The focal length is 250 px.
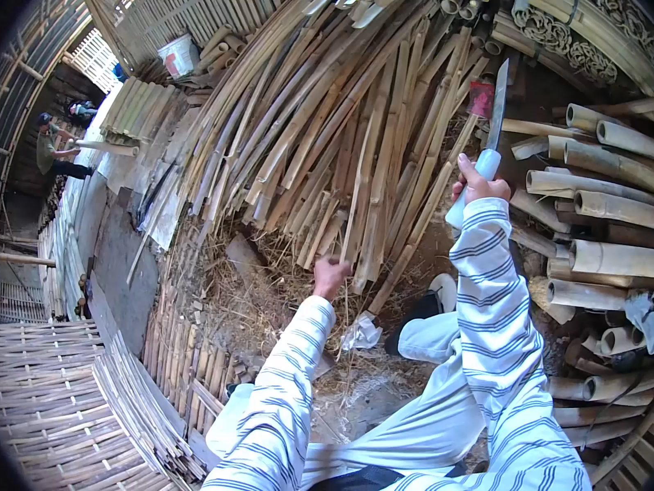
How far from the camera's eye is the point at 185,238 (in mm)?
1226

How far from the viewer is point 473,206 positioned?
266 millimetres

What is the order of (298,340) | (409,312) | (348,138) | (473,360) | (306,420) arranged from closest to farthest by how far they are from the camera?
(473,360) → (306,420) → (298,340) → (348,138) → (409,312)

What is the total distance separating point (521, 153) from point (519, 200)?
15.9 centimetres

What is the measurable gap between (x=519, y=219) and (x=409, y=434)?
0.67 m

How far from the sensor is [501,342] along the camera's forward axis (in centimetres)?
24.7

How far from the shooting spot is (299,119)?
0.66m

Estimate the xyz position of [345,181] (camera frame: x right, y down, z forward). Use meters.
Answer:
(0.050, -0.176, 0.681)

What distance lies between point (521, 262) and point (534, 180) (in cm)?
32.3

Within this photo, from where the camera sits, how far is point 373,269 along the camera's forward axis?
0.71m

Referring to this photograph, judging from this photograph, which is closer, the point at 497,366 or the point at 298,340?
the point at 497,366

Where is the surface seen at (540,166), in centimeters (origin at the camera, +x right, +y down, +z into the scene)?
(70.2, -26.4, 58.0)

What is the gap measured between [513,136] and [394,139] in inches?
16.36

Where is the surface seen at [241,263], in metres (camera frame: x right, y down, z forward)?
(-0.348, 0.074, 0.985)

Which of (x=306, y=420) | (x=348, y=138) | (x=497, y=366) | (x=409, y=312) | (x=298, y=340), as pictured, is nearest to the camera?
(x=497, y=366)

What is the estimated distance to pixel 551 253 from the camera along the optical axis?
52.2 cm

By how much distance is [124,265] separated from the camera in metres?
1.38

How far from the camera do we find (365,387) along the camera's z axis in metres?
0.79

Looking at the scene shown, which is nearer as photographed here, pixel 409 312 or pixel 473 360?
pixel 473 360

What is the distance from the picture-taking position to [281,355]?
399mm

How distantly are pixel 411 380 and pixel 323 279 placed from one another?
1.641 feet

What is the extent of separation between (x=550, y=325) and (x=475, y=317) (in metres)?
0.58

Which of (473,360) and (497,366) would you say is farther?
(473,360)
